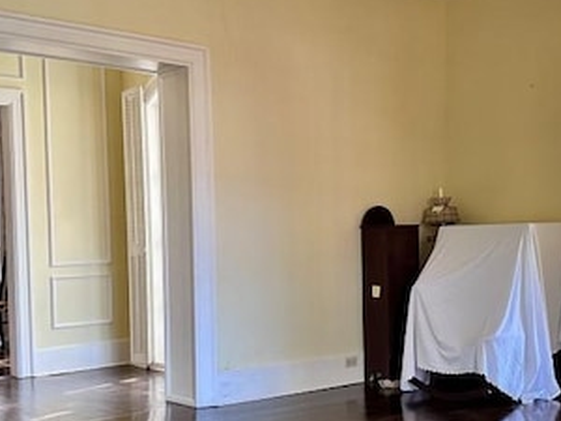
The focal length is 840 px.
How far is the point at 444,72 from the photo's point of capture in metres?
6.77

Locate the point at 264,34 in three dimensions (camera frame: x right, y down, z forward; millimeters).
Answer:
(-92, -1166, 5821)

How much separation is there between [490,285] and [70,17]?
9.75 ft

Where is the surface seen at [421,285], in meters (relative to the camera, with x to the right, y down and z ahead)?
(0.95, 0.50, 5.59)

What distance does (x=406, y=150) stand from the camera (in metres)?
6.53

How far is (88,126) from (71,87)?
349 millimetres

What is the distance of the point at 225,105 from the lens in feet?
18.4

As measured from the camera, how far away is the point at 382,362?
593cm

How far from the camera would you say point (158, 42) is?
5.33 m

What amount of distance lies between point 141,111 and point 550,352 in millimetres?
4041

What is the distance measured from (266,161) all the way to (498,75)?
1.94m

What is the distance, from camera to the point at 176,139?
18.3 feet

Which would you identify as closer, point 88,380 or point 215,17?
point 215,17

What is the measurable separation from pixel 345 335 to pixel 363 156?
4.39 ft

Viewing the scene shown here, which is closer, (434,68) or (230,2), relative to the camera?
(230,2)

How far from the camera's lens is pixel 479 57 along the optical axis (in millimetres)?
6488

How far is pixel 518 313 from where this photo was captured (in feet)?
17.0

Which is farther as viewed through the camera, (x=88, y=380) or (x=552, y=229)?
(x=88, y=380)

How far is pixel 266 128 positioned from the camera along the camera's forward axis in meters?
5.81

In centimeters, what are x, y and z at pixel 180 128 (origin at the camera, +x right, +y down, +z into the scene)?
(-62, -51, 554)

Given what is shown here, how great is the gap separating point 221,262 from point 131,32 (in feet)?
4.91
